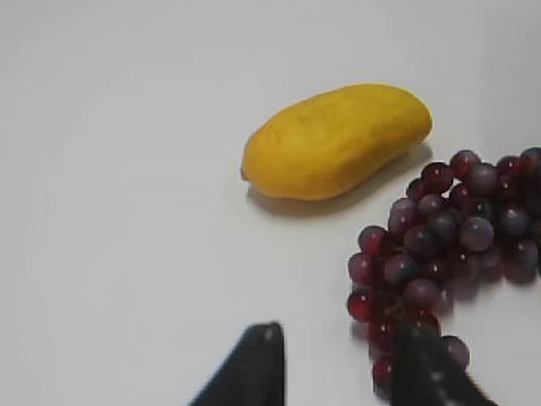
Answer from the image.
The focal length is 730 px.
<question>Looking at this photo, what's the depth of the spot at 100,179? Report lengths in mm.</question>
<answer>461 mm</answer>
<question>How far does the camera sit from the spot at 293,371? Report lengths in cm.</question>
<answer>36.8 cm</answer>
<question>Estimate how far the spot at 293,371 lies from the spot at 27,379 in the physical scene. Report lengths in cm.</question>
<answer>13.0 cm</answer>
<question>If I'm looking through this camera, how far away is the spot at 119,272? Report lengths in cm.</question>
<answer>41.3 cm</answer>
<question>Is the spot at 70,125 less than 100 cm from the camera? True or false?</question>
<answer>true</answer>
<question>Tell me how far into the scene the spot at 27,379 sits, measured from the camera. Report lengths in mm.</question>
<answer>372 mm</answer>
